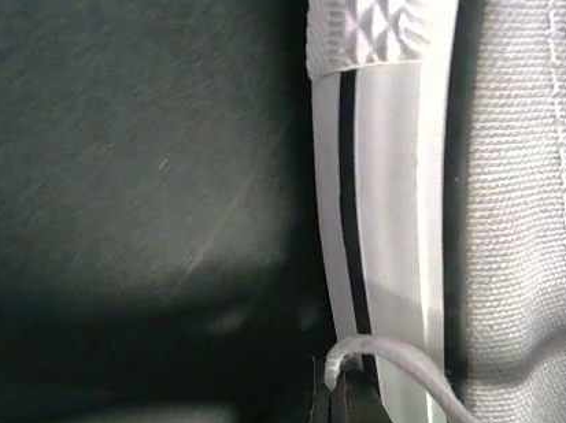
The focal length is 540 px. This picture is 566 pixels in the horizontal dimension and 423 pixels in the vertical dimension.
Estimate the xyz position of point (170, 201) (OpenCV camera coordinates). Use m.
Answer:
(-0.015, -0.001, 0.075)

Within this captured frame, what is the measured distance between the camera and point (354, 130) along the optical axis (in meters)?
0.07

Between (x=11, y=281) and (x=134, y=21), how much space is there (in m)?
0.03

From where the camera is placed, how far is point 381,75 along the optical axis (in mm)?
69

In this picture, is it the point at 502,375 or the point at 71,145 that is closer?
the point at 71,145

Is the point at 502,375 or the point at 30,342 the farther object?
the point at 502,375

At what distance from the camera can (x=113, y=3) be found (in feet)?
0.22

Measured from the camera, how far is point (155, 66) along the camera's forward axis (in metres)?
0.07

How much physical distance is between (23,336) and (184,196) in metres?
0.03

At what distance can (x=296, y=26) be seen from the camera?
0.272 ft

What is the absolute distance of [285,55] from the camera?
3.25 inches

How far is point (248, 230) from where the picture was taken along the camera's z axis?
3.30 inches

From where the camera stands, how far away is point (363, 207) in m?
0.08

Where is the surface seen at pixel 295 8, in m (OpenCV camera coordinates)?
(0.002, -0.031, 0.082)

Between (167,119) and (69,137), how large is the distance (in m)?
0.01

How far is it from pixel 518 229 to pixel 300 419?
1.88 inches

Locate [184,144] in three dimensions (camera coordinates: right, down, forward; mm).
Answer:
(-13, -9, 75)

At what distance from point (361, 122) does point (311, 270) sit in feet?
0.10

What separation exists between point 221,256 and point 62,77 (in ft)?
0.11

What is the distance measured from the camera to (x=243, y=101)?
79 millimetres
